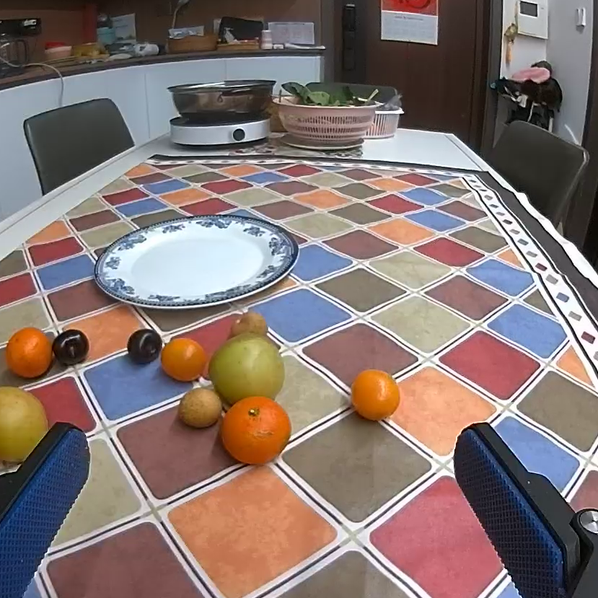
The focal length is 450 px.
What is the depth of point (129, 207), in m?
0.649
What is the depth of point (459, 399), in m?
0.291
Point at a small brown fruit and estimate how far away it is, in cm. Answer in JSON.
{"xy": [199, 407], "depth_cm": 26.6}
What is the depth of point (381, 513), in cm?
21.6
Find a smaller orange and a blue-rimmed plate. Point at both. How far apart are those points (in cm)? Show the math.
Smaller orange: at (375, 397), depth ~ 26.6 cm
Blue-rimmed plate: at (191, 260), depth ~ 47.5 cm
Gap in the image plane ~ 18.1 cm
Depth gap = 47.5 - 26.6 = 20.9 cm
Total distance = sqrt(gap in the image plane**2 + depth gap**2) = sqrt(18.1**2 + 20.9**2) = 27.6 cm
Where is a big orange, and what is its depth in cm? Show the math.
Location: (255, 426)
Edge pixels: (221, 430), (290, 430)
Size in the image = 290 - 221 = 69 px
Physical size ~ 3.9 cm
Depth = focal length * physical size / size in the image = 450 * 3.9 / 69 = 25.4 cm
